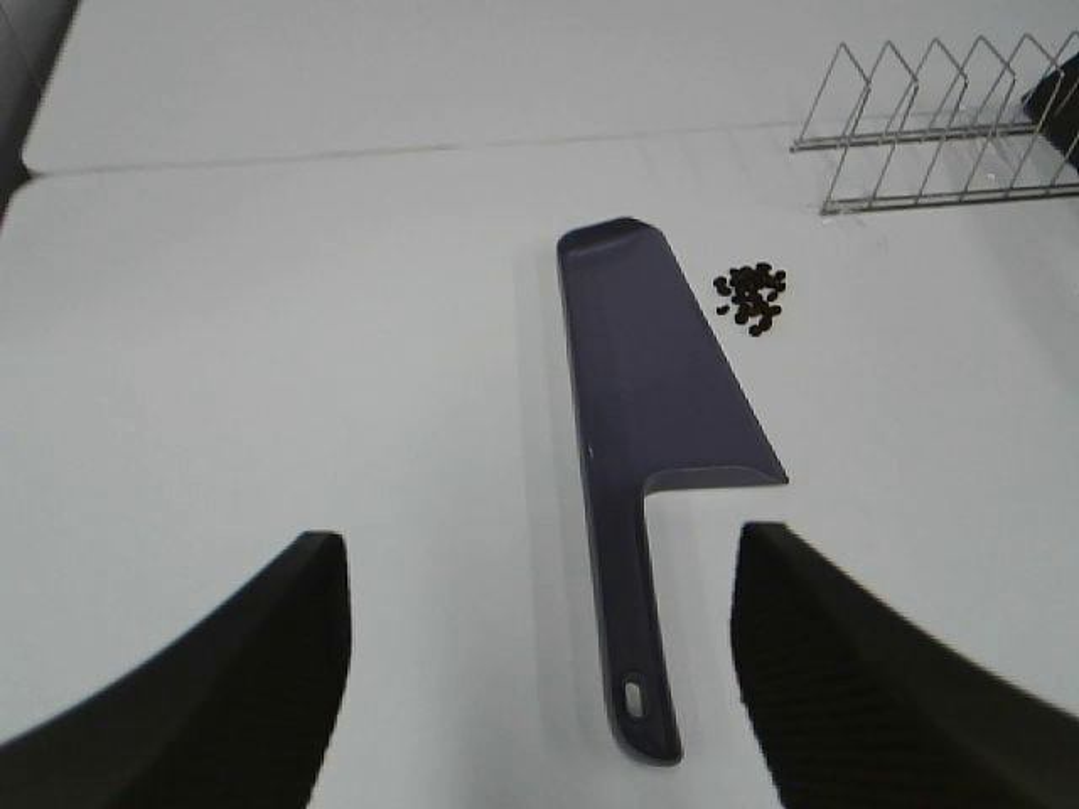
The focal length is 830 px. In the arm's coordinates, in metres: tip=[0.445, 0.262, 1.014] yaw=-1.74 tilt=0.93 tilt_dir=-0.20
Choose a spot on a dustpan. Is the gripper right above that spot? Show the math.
Dustpan: at (660, 369)
Spot straight below the gripper: (487, 794)
Offset right in the image ≈ 0.096 m
Offset up in the image ≈ 0.230 m
Image right, in the arm's axes = (cos(yaw), sin(yaw)) = (cos(-1.74), sin(-1.74)) = (-0.168, -0.986)
Image up, in the arm's axes = (-sin(yaw), cos(yaw)) = (0.986, -0.168)
Move = offset right × image right + offset up × image up = 0.096 × (-0.168, -0.986) + 0.230 × (0.986, -0.168) = (0.211, -0.133) m
Target = tip + move = (0.445, 0.262) + (0.211, -0.133) = (0.656, 0.129) m
Distance to move = √(0.211² + (-0.133)²) = 0.249 m
Lined up (within 0.02 m)? 0.249 ≥ 0.02, so no
